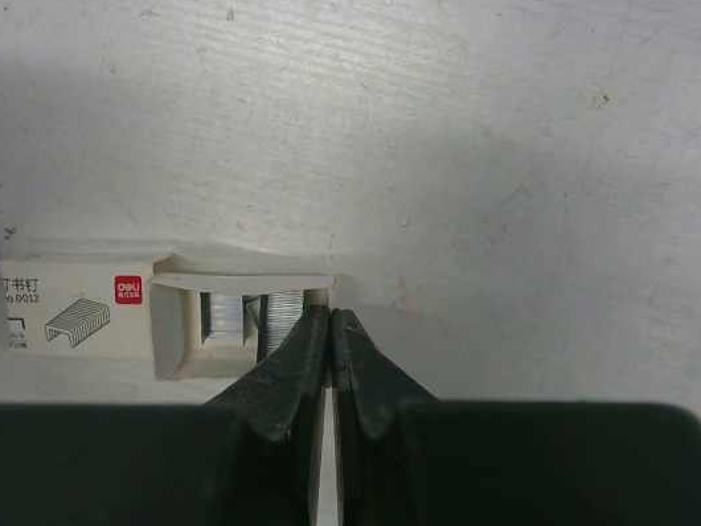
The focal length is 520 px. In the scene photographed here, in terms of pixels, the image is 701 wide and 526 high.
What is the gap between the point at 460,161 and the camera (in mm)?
149

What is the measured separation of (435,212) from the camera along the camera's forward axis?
0.153 meters

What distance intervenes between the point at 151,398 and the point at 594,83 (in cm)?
16.9

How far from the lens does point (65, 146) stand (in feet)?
0.522

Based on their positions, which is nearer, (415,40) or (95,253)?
(415,40)

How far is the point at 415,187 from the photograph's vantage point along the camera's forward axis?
152 millimetres

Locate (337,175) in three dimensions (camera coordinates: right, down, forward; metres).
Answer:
(-0.004, -0.026, 0.153)

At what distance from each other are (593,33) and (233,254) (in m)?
0.119

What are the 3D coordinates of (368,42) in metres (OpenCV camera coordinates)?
(0.005, -0.061, 0.144)

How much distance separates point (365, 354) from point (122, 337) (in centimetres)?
8.7

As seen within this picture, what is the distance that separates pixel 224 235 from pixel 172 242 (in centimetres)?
1.7

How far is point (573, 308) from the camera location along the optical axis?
0.155 meters

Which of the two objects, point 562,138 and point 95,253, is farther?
point 95,253

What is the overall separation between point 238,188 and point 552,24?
0.324 ft

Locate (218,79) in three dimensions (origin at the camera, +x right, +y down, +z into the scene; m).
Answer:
(-0.038, -0.054, 0.150)

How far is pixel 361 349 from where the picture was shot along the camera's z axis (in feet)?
0.355

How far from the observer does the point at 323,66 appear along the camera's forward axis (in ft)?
0.480

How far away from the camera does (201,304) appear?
0.161 meters

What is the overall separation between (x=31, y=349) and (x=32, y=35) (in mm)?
96

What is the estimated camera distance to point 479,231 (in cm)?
15.3
